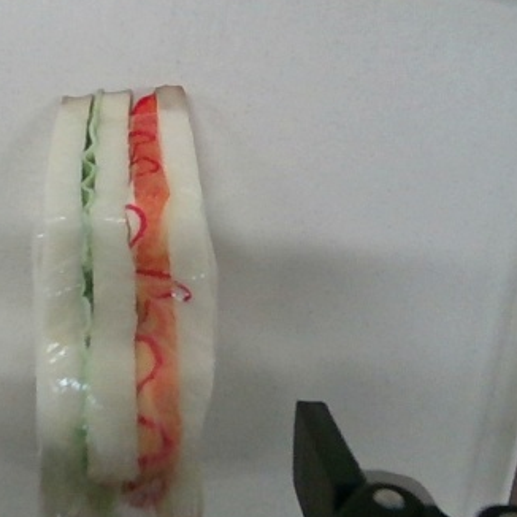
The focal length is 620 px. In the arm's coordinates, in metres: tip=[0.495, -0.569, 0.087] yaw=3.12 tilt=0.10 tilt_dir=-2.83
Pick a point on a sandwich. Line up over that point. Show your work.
Sandwich: pixel (124, 303)
Spot straight below the gripper: (128, 413)
Offset right in the picture ≈ -0.001 m
Offset up in the picture ≈ 0.028 m
Picture right, in the arm's axes = (cos(yaw), sin(yaw)) = (cos(3.12), sin(3.12)) = (-1.000, 0.022)
Picture up, in the arm's axes = (-sin(yaw), cos(yaw)) = (-0.022, -1.000)
Move = offset right × picture right + offset up × picture up = -0.001 × (-1.000, 0.022) + 0.028 × (-0.022, -1.000) = (0.000, -0.028) m
Goal = tip + move = (0.495, -0.569) + (0.000, -0.028) = (0.495, -0.597) m
Length of the move = √(0.000² + (-0.028)²) = 0.028 m
Lined up before the move (within 0.02 m)? 0.028 ≥ 0.02, so no
